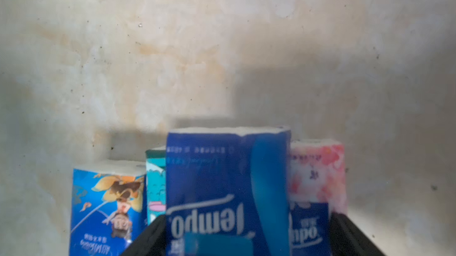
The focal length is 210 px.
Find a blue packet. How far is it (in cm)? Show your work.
Position in the image: (228, 242)
Endpoints: (166, 213), (287, 213)
Size in the image = 287 - 166 = 121 px
Physical size ≈ 4.2 cm
Depth = focal length × physical size / size in the image = 210 × 4.2 / 121 = 7.3 cm
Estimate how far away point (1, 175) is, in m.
0.175
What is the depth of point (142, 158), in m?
0.148
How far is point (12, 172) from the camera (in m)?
0.173
